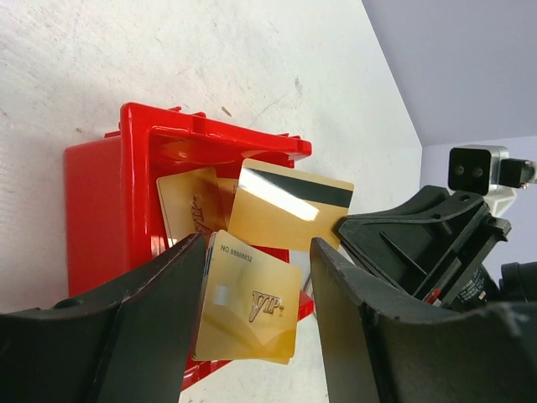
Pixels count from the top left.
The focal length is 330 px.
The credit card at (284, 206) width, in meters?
0.051 m.

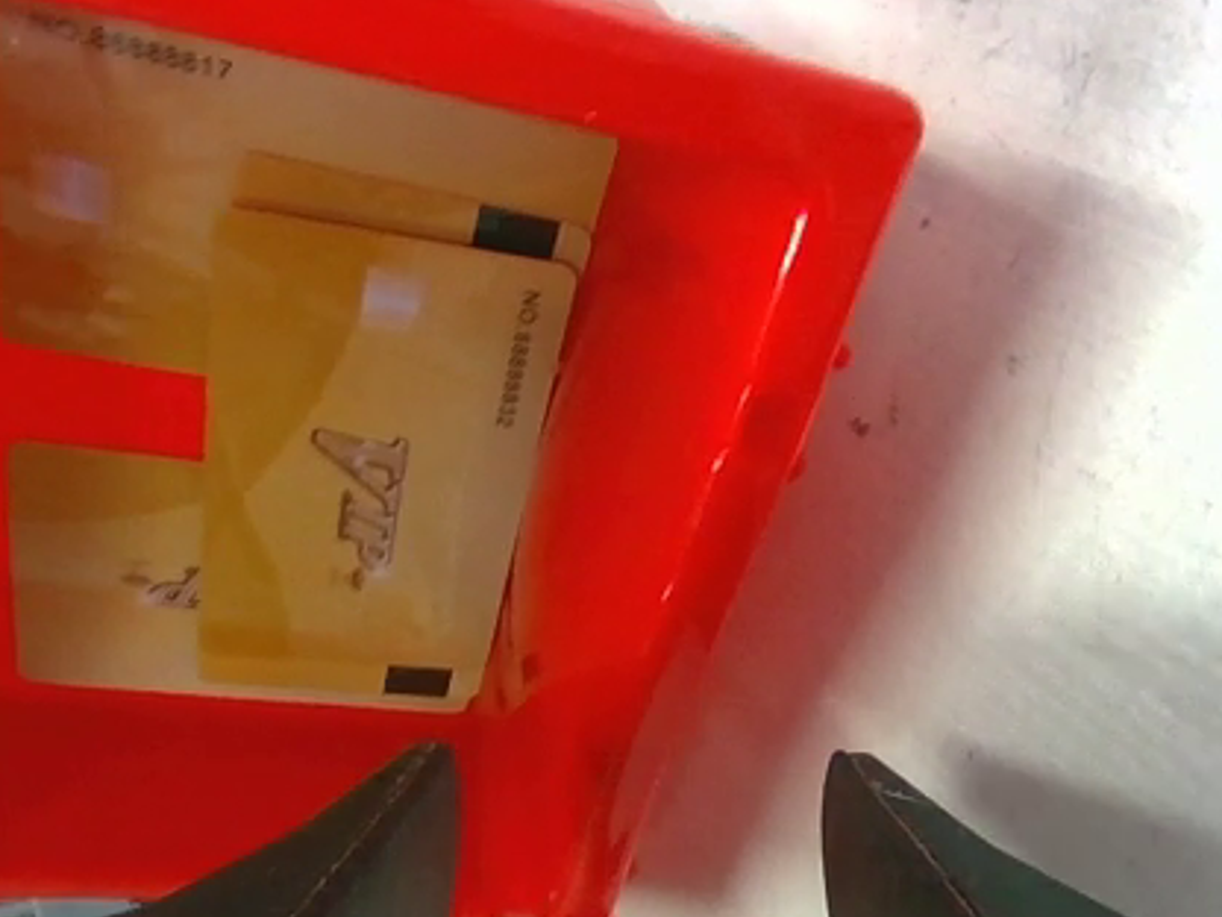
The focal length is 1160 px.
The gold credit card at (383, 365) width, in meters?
0.047 m.

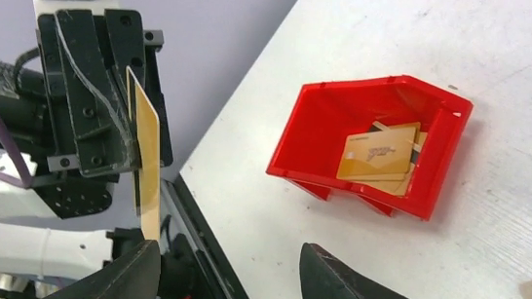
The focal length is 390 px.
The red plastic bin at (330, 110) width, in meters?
0.120 m.

